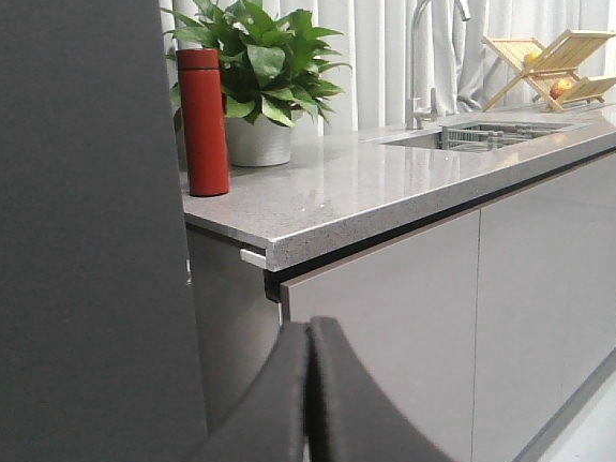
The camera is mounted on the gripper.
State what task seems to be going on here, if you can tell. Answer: No clear task is visible; the gripper is just near a kitchen counter and isn't visibly holding anything.
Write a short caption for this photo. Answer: Tilted view of a kitchen counter
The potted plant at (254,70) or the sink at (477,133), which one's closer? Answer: the potted plant
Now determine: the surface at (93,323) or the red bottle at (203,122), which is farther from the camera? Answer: the red bottle at (203,122)
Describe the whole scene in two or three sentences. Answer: A gray speckled countertop sits on pale cabinets, seen at a tilted angle. A red cylindrical container and a leafy green plant in a light pot stand near the close end, with a sink and a wooden rack farther along. A dark gray surface fills the left side, and dark gripper parts show at the bottom.
